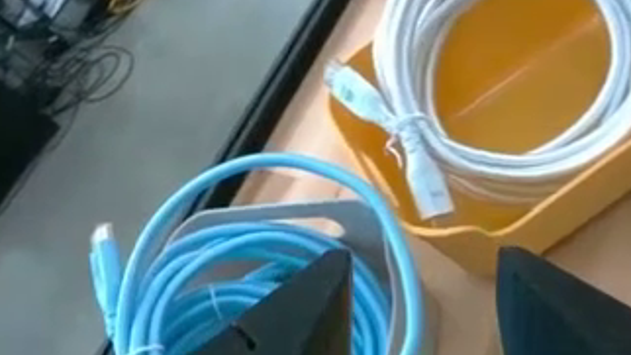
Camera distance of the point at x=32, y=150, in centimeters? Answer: Estimated at 266.4 cm.
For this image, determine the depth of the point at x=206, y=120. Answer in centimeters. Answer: That's 222.9 cm.
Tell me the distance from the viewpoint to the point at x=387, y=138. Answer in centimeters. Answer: I'd estimate 35.8 cm.
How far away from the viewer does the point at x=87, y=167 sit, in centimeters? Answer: Depth: 245.6 cm.
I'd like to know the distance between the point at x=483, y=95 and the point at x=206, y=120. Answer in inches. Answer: Straight line: 74.3 in.
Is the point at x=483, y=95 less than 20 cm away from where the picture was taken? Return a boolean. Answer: False
